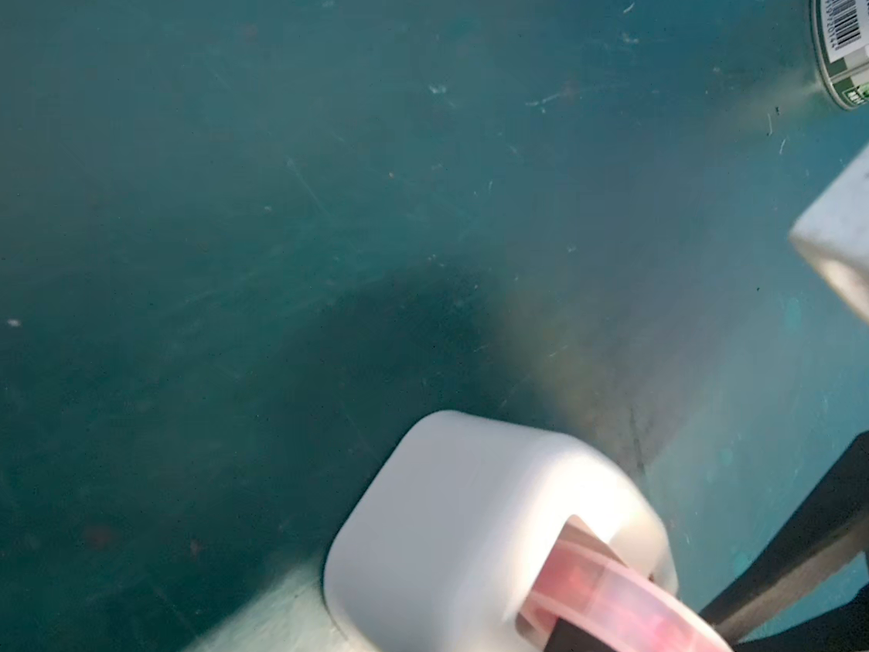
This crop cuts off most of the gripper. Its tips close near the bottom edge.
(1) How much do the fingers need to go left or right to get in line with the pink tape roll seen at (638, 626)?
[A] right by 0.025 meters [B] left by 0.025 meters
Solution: [A] right by 0.025 meters
